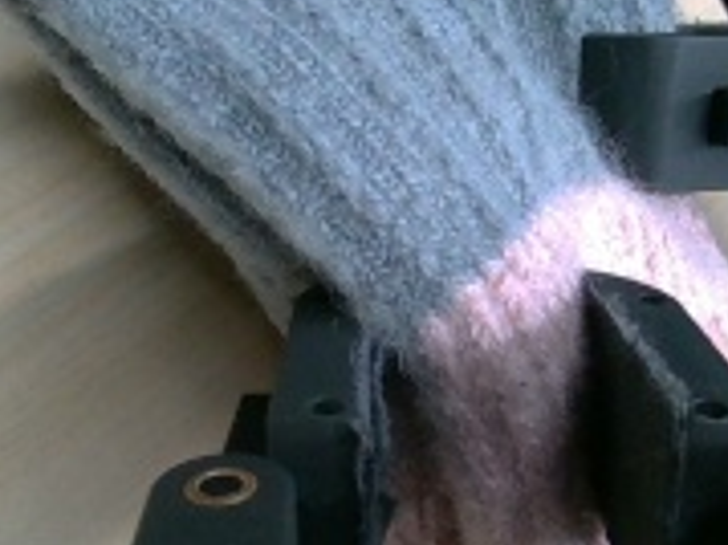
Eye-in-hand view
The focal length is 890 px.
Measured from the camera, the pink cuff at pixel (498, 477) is nine centimetres away.
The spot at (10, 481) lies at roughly eleven centimetres from the camera.
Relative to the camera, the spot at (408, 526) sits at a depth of nine centimetres.
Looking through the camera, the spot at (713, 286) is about twelve centimetres away.
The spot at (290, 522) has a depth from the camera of six centimetres.
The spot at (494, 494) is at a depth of nine centimetres.
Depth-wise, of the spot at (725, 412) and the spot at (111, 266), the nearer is the spot at (725, 412).
